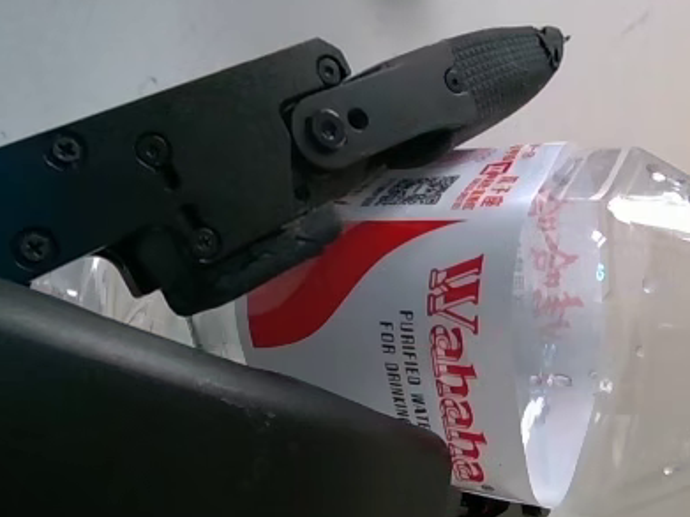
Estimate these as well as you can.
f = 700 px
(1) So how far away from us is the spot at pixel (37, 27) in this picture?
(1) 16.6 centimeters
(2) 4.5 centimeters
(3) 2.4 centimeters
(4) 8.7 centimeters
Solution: 1
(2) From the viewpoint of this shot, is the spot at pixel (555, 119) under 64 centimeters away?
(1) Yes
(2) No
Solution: 1
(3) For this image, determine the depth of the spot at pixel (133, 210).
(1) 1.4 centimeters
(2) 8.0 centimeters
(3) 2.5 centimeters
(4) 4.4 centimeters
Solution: 2
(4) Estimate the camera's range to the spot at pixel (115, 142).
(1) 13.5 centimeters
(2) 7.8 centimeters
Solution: 2
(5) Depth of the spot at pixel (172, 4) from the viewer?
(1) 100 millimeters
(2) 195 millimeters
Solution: 2
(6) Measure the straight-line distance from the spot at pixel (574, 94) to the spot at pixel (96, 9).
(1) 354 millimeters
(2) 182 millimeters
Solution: 1
